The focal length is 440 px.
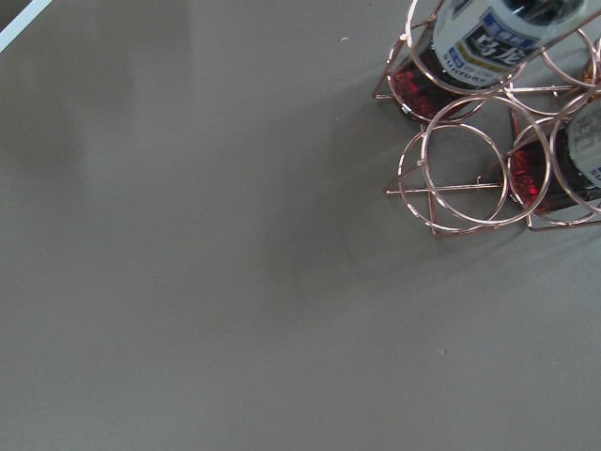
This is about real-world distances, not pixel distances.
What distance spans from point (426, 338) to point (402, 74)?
0.744ft

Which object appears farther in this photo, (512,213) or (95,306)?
(512,213)

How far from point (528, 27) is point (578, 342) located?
11.67 inches

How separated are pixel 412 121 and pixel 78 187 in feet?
1.00

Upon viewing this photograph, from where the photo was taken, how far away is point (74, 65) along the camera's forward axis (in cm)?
39.3

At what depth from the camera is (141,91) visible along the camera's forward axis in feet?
1.29

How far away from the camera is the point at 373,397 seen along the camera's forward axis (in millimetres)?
381

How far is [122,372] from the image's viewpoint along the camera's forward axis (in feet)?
1.22

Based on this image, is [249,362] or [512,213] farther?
[512,213]

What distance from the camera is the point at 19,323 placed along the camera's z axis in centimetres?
37.1

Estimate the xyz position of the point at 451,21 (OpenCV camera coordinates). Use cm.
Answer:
(9.4, -12.9, 27.2)

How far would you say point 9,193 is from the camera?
1.247 feet

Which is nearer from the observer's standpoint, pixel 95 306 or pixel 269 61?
pixel 95 306

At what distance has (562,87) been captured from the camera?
1.359 ft

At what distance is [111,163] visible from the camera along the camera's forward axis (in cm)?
38.7

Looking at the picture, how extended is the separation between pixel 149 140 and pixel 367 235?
0.698 feet

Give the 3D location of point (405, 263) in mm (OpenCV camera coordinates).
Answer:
(94, 32, 393)

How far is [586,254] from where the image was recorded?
40.3 centimetres

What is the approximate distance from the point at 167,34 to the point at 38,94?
0.418 ft

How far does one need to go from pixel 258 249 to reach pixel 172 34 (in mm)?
213

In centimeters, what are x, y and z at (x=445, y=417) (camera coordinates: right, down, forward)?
(12.7, 16.6, 38.2)
